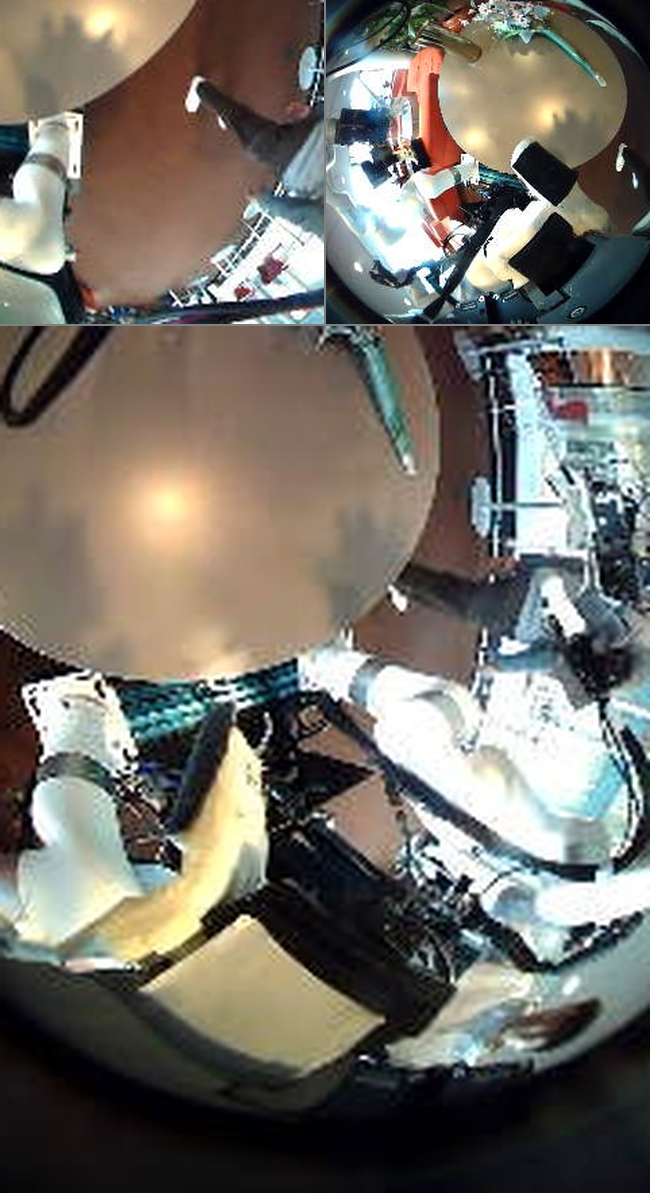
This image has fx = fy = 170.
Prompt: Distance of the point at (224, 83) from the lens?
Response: 122.6 cm

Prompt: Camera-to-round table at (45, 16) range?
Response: 18.6 cm

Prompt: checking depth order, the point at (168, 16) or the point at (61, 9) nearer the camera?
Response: The point at (61, 9)

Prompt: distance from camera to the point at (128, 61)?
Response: 27.6 cm

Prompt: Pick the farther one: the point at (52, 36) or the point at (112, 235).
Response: The point at (112, 235)

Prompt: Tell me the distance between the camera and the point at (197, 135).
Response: 143.3 cm

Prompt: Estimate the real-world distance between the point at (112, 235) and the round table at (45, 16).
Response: 194.8 cm

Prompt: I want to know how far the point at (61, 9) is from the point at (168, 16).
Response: 20.9 cm

